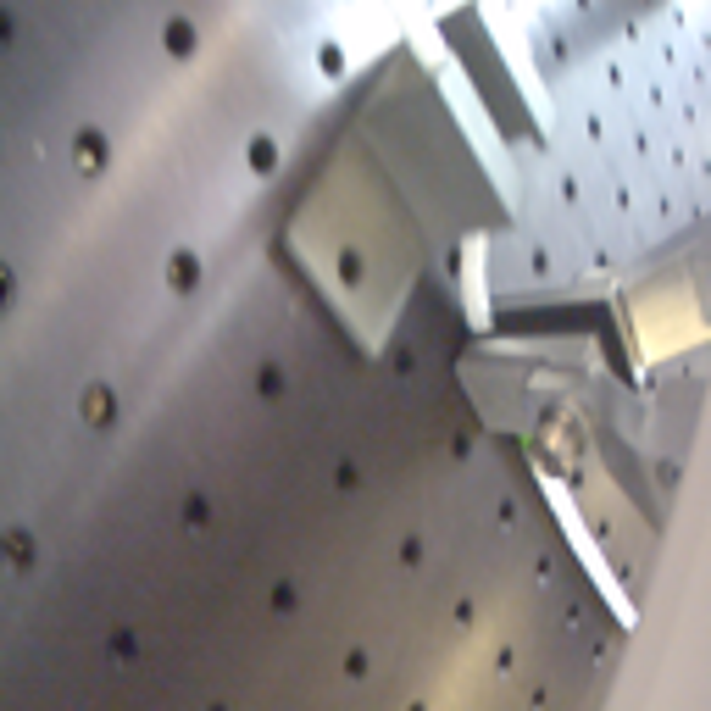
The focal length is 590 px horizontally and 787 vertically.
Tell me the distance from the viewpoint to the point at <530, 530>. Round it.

~17 centimeters

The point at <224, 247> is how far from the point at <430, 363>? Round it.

~6 centimeters

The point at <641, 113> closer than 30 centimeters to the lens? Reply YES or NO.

YES

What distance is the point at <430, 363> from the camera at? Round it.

~14 centimeters

